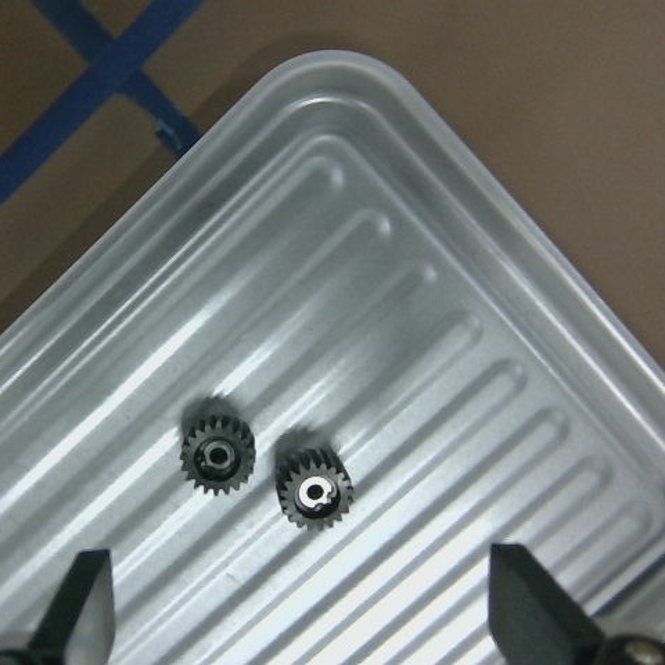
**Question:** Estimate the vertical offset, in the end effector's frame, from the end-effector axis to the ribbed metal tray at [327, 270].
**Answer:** For the arm to point straight at the ribbed metal tray at [327, 270], its up/down shift in the gripper's own frame is 7.3 centimeters up.

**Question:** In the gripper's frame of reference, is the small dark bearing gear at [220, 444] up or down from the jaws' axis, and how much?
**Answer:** For the arm to point straight at the small dark bearing gear at [220, 444], its up/down shift in the gripper's frame is 2.7 centimeters up.

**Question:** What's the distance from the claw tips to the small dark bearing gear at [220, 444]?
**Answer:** Around 3.7 centimeters to the small dark bearing gear at [220, 444].

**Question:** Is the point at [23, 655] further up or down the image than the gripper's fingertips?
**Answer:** The point at [23, 655] is further down in the image.

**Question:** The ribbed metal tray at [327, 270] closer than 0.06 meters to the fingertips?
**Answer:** no

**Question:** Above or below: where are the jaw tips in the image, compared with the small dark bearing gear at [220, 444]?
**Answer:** The jaw tips appear below the small dark bearing gear at [220, 444] in the image.

